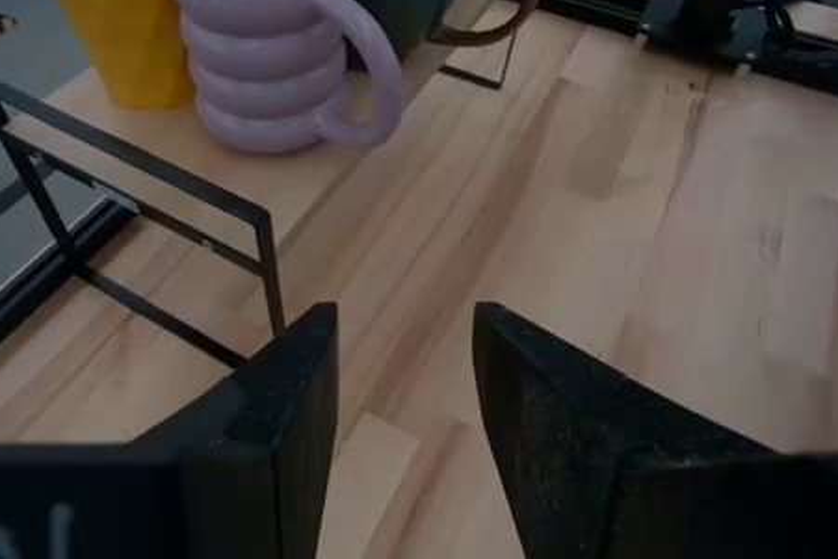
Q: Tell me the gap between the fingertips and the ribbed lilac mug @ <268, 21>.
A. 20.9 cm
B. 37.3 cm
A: A
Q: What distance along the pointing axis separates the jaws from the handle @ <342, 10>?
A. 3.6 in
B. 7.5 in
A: B
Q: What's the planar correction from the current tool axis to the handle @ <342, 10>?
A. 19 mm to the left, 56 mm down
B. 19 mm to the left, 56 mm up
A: B
